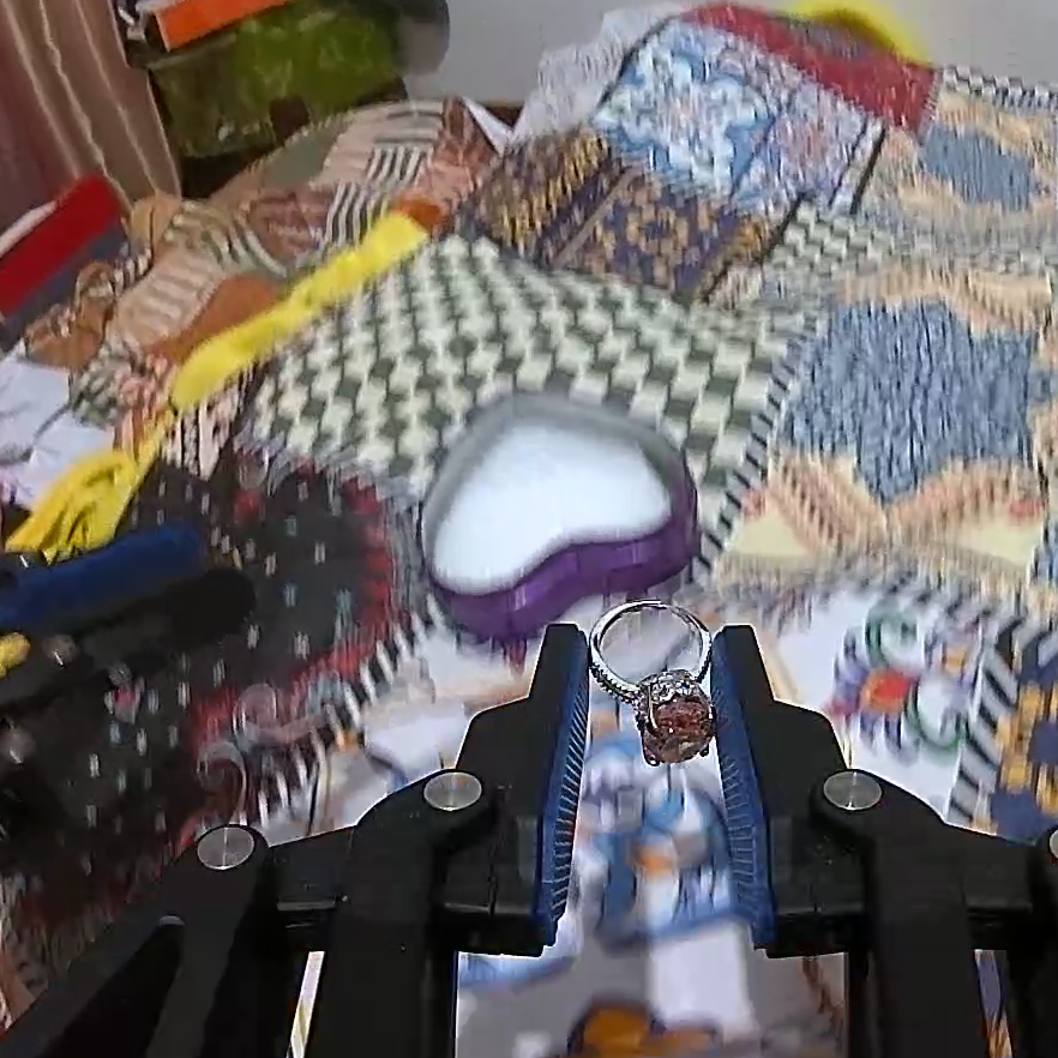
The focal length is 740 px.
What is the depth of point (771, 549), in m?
0.271
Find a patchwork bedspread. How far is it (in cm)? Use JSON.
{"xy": [1031, 403], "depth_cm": 27.9}
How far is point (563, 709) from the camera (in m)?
0.096
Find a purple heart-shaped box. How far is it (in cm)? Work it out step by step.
Pixel: (590, 554)
Opposite edges: (422, 554), (681, 453)
Size in pixels = sqrt((681 - 422)^2 + (554 - 453)^2) = 278 px
Physical size: about 10.1 cm
Distance = focal length * physical size / size in pixels = 740 * 10.1 / 278 = 26.9 cm
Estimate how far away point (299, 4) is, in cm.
119.9
